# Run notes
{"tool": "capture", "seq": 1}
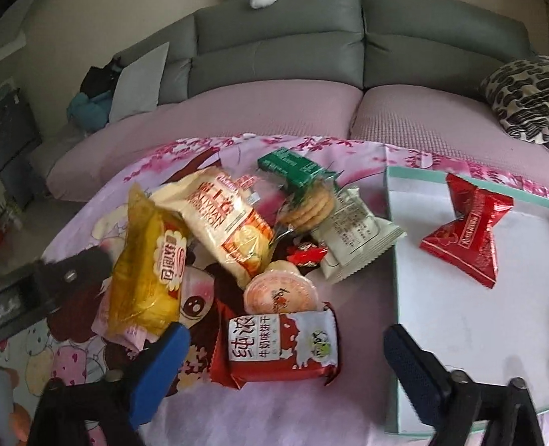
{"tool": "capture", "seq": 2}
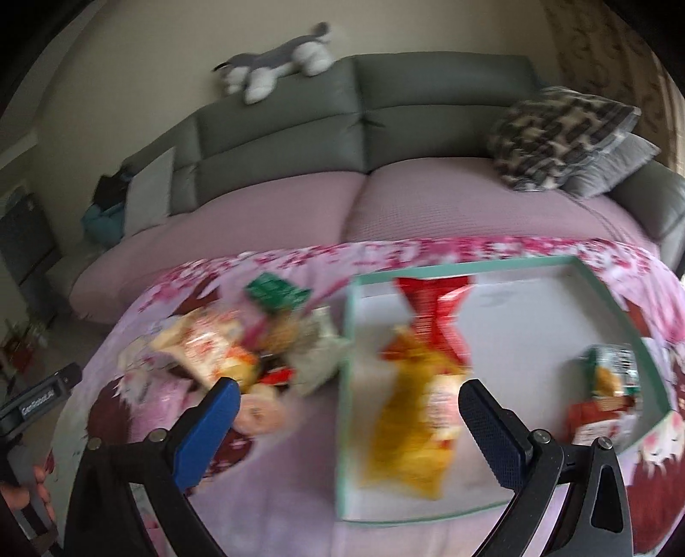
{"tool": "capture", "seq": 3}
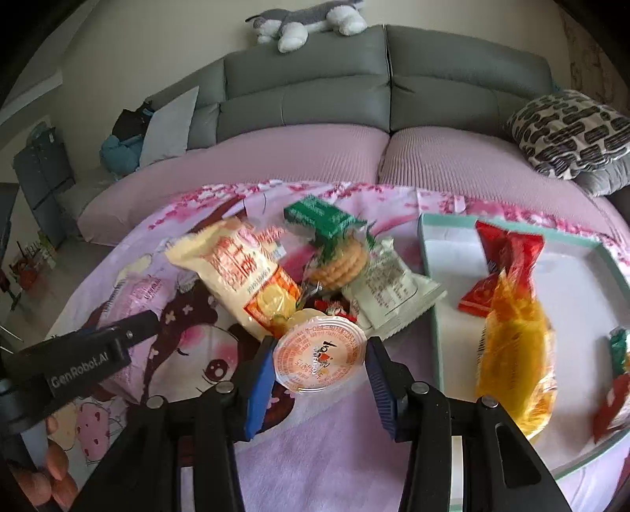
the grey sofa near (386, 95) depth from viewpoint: 69.3 cm.
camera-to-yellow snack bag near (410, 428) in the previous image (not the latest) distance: 13.6 cm.
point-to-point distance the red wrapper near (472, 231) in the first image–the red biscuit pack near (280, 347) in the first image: 16.0 cm.
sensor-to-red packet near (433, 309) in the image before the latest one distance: 19.3 cm.
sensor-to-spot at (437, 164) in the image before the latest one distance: 66.2 cm.
